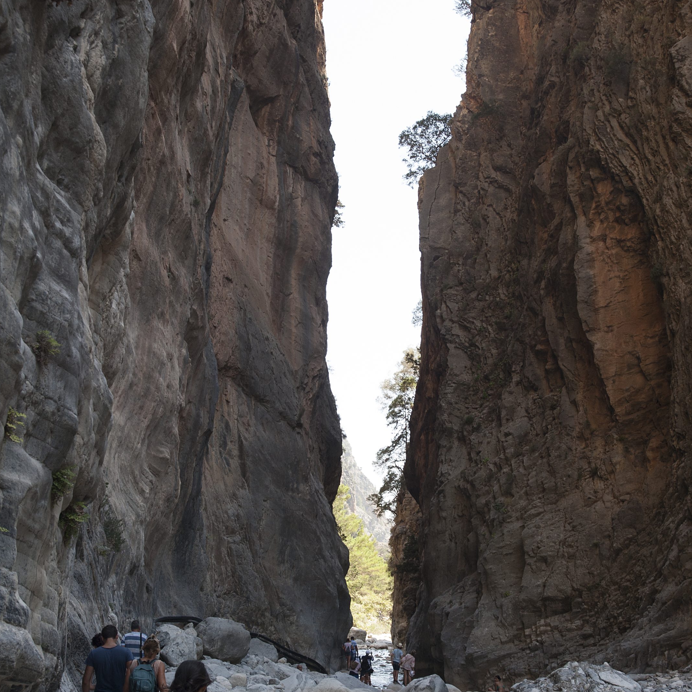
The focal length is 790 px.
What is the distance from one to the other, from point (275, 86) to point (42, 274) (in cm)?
2562

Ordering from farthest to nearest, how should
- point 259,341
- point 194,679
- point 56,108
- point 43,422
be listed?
point 259,341 > point 56,108 > point 43,422 > point 194,679

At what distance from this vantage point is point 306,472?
2930cm

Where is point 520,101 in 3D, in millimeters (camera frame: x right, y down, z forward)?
(6956, -9747, 31556)

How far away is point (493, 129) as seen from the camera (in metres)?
31.5

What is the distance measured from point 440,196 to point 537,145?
260 inches

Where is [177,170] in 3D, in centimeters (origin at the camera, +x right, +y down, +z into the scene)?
(-365, -379, 1732)

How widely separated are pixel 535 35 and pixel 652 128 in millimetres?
12923

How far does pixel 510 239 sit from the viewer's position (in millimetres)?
29159

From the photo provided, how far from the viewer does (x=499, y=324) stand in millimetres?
28206

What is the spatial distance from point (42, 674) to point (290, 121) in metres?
29.5

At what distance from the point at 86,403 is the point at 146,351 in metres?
8.50

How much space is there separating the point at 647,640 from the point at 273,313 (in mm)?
19336

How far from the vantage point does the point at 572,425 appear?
72.8 ft

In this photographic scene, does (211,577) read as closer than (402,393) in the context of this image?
Yes

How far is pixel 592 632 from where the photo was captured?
18773 millimetres

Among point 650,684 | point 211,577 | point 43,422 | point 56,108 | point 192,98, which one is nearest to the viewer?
point 43,422

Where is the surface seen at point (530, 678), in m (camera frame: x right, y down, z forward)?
(4.59, 8.27, 19.24)

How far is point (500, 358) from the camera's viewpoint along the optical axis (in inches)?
1080

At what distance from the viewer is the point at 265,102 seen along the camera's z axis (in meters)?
31.1

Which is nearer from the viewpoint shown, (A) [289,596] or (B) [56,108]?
(B) [56,108]

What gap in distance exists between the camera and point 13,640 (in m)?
5.68

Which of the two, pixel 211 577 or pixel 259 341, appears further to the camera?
pixel 259 341
